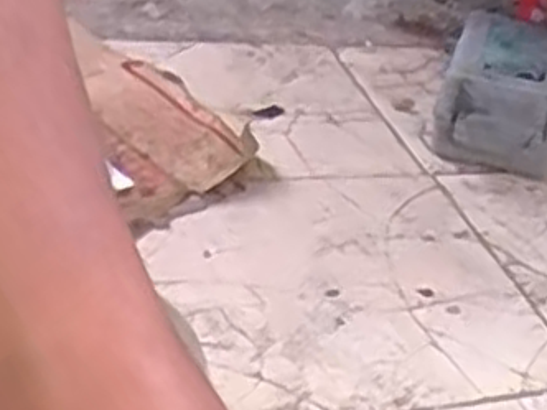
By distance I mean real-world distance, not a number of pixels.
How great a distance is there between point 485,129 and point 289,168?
239mm

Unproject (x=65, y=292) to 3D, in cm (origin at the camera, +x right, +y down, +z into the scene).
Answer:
(-4.8, 2.0, 24.5)

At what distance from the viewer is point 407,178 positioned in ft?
3.77

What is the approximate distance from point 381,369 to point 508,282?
214 mm

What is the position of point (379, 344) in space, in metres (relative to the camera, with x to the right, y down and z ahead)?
(0.094, 0.125, 0.885)

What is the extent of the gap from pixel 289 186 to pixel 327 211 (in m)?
0.06

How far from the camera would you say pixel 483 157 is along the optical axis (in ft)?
3.83

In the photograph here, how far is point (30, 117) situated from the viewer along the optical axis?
0.812 feet

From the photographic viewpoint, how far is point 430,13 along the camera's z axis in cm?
156.7

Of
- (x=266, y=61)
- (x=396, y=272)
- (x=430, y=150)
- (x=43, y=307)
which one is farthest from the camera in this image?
(x=266, y=61)

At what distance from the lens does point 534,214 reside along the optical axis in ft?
3.61

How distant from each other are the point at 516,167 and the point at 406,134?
0.16m

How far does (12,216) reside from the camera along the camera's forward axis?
24.1cm

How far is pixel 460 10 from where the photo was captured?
5.117ft

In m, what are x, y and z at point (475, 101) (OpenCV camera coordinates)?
(0.236, -0.122, 1.153)

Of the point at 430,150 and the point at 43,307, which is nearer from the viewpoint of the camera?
the point at 43,307

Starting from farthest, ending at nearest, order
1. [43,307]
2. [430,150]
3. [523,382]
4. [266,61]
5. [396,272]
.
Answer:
[266,61] → [430,150] → [396,272] → [523,382] → [43,307]

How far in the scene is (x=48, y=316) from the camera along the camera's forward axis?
0.799ft

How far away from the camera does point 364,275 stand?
98.3 centimetres

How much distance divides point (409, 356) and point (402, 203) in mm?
249

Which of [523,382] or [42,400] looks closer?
[42,400]

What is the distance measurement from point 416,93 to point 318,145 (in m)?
0.22
